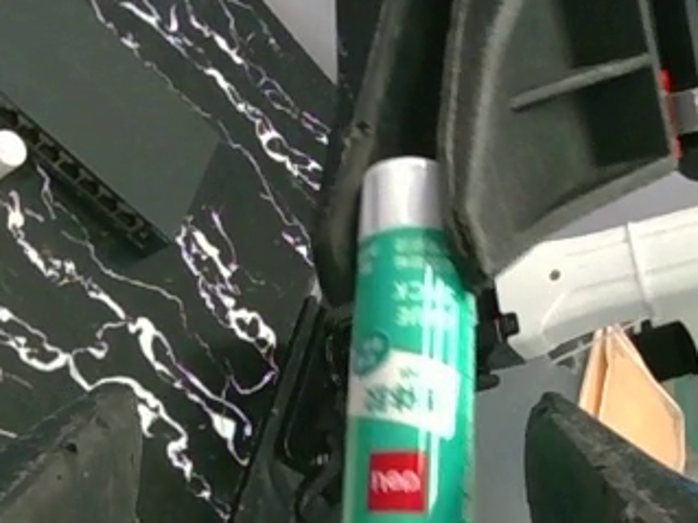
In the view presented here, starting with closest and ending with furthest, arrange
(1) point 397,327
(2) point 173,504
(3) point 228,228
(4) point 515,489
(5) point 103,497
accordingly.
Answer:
(5) point 103,497 → (1) point 397,327 → (2) point 173,504 → (3) point 228,228 → (4) point 515,489

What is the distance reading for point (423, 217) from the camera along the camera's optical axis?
0.15m

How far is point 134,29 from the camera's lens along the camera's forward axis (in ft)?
2.09

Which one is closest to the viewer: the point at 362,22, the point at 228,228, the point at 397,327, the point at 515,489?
the point at 397,327

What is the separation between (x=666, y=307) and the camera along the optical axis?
56.8 cm

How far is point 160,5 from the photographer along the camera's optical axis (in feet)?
2.18

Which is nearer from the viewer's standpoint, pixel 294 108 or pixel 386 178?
pixel 386 178

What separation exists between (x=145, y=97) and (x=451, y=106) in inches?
18.05

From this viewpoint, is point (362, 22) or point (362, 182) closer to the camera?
point (362, 182)

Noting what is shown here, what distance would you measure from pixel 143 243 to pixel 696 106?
410 millimetres

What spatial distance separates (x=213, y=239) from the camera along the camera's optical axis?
0.63 metres

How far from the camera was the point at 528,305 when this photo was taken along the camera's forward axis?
587 millimetres

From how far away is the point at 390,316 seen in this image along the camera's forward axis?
0.468 feet

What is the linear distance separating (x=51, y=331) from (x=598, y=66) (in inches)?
14.96

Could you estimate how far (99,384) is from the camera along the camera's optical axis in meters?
0.51

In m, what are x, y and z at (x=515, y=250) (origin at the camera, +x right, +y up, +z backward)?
(0.028, 0.002, -0.157)

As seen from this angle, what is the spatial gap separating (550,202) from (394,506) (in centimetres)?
7.0

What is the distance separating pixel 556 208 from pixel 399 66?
0.04 m

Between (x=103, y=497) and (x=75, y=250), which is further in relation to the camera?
(x=75, y=250)

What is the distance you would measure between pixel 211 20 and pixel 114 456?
24.42 inches

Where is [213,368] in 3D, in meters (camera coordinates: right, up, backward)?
(-0.084, -0.067, -0.585)

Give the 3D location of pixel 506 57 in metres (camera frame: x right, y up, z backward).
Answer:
(0.028, 0.036, -0.167)

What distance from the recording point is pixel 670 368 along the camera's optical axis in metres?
3.03
